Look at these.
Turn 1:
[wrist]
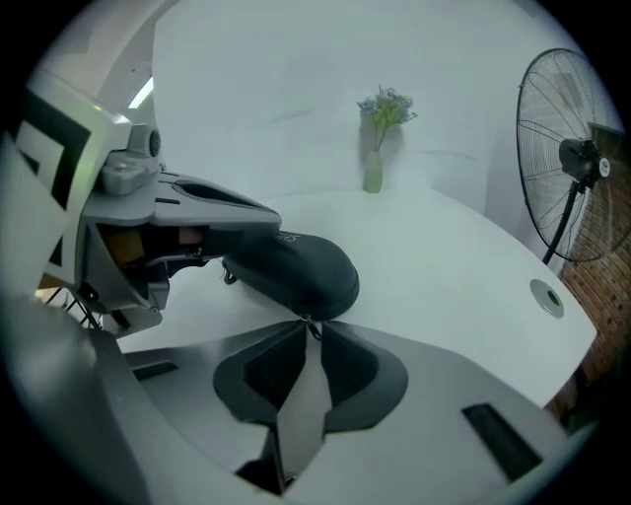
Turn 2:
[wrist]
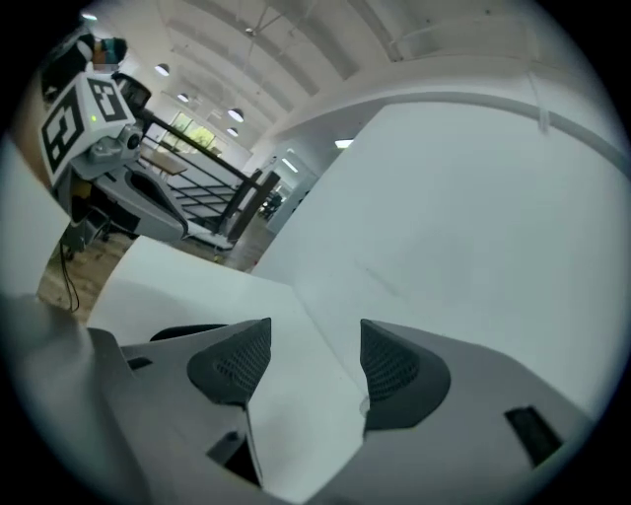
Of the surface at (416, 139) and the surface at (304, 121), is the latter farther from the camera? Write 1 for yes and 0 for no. 1
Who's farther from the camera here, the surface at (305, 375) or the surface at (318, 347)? The surface at (318, 347).
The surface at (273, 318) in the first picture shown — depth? 13.7cm.
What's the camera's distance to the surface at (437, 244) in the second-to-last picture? 19.2cm.
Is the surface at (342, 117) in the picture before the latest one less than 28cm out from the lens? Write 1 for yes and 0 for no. 0
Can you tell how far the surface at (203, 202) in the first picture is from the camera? 7.6cm.
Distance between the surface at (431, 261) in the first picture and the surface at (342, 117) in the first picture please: 49.7cm.
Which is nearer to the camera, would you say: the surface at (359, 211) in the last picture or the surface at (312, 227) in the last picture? The surface at (359, 211) in the last picture.
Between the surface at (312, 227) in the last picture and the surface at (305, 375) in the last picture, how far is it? 64.9cm.
